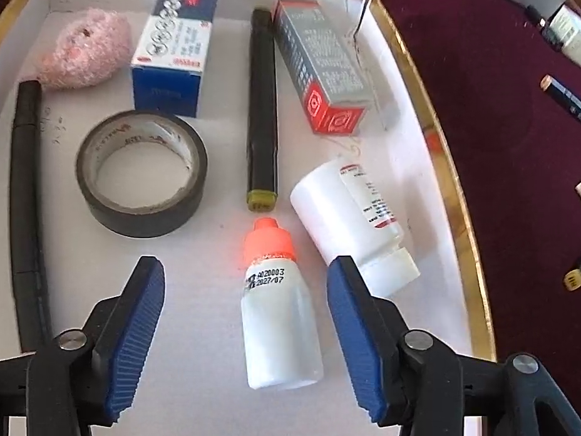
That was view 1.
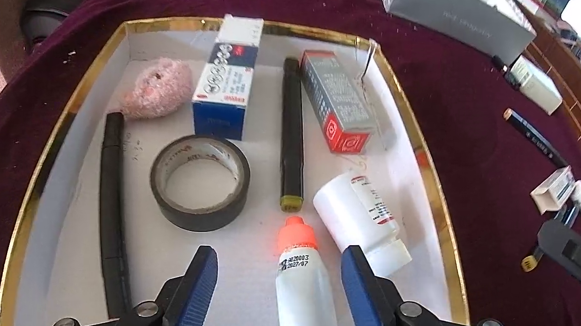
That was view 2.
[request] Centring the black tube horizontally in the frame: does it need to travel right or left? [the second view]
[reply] right
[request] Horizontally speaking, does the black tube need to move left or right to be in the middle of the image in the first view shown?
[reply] right
